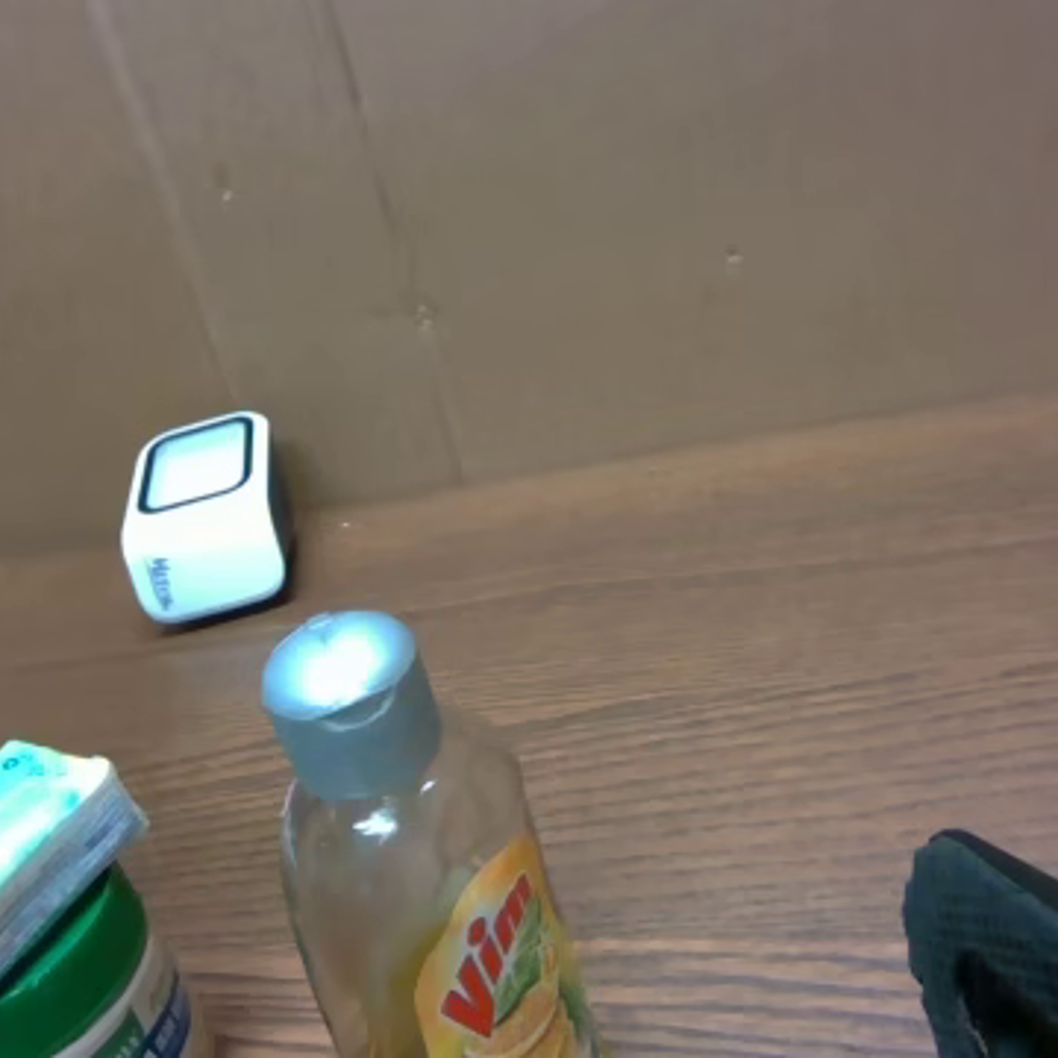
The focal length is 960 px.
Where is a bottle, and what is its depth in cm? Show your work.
Location: (418, 894)
Edge pixels: (286, 886), (526, 816)
Apparent size = √((526 − 286)² + (886 − 816)²) = 250 px
Actual size ≈ 5.2 cm
Depth = focal length × actual size / apparent size = 960 × 5.2 / 250 = 20.0 cm
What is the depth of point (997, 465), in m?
0.49
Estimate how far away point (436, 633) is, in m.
0.49
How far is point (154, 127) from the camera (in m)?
0.58
